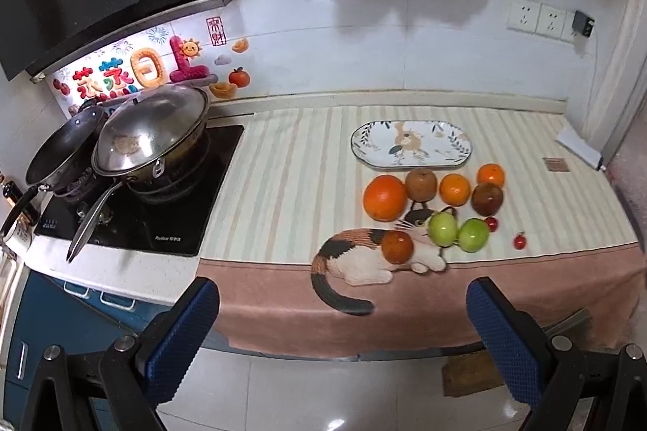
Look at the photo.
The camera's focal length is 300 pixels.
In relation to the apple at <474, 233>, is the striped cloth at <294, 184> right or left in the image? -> left
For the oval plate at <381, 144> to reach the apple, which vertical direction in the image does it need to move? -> down
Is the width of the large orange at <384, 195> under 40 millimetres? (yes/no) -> no
